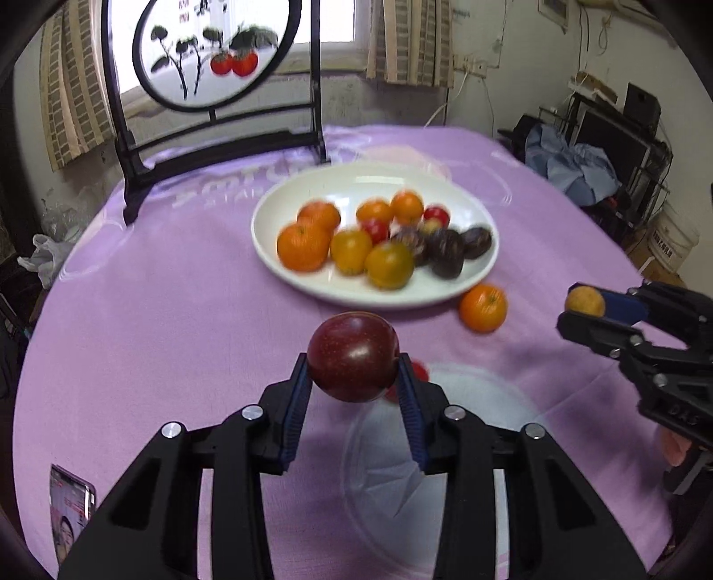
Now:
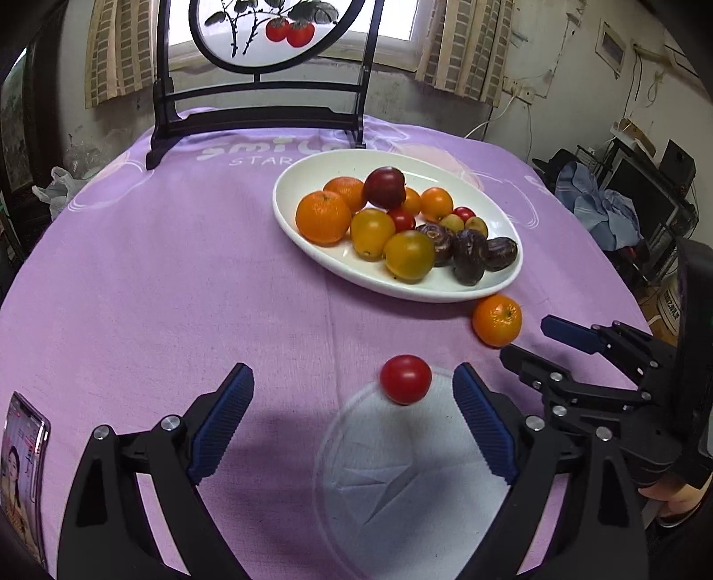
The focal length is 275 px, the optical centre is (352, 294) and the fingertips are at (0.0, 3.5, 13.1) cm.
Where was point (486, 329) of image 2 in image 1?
[474, 318]
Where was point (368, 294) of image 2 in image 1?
[358, 311]
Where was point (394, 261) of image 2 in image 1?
[376, 274]
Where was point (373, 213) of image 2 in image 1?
[348, 232]
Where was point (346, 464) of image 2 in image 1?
[368, 466]
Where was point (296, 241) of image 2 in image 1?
[282, 277]
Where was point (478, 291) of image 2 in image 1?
[460, 285]
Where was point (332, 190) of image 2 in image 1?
[306, 217]
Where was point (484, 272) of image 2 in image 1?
[463, 264]
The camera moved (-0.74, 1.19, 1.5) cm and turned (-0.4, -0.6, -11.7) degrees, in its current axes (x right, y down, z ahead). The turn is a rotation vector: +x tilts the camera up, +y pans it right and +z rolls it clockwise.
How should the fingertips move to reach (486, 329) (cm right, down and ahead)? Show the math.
In image 1: (474, 318)
Lens distortion: too large to triangulate
Depth by eye: about 18.9 cm
Right of the camera: about 10.2 cm
Down from the camera: about 2.6 cm
Offset = (right, down, depth) - fingertips = (10.2, 2.6, 18.9) - (0.0, 3.5, 13.1) = (10.2, -0.9, 5.8) cm
Between the fingers? no
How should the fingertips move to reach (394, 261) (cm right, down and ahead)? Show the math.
In image 1: (376, 274)
Lens distortion: too large to triangulate
Depth by eye: about 20.0 cm
Right of the camera = (x - centre x) * depth / focal length = (394 - 352) * 20.0 / 275 = 3.1 cm
Down from the camera = (y - centre y) * depth / focal length = (261 - 294) * 20.0 / 275 = -2.4 cm
Offset = (right, down, depth) - fingertips = (3.1, -2.4, 20.0) - (0.0, 3.5, 13.1) = (3.1, -5.9, 6.9) cm
Between the fingers? no
